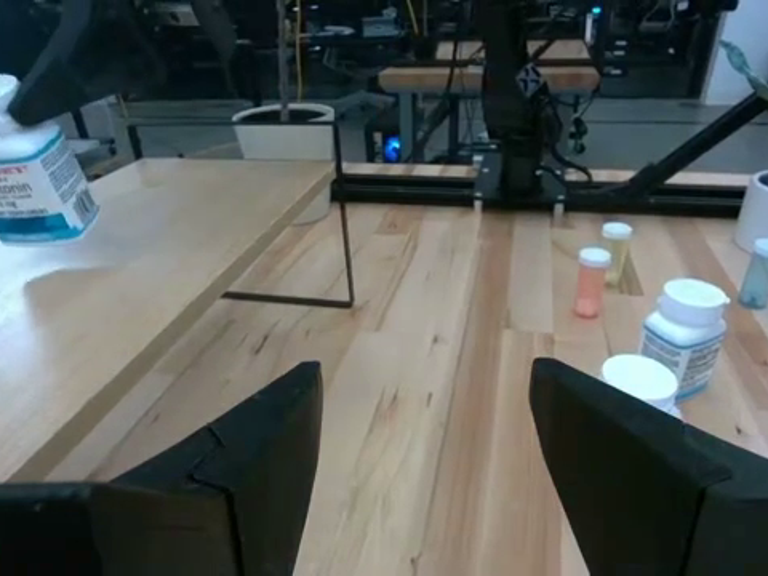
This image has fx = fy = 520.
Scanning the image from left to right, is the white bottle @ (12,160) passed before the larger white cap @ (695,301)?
Yes.

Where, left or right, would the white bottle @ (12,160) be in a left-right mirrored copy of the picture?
Right.

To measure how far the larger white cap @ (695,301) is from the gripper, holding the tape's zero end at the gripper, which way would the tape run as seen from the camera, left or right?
Right.

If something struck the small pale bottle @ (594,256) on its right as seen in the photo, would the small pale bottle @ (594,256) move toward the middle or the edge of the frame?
The middle.

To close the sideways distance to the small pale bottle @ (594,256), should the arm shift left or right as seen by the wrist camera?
Right.

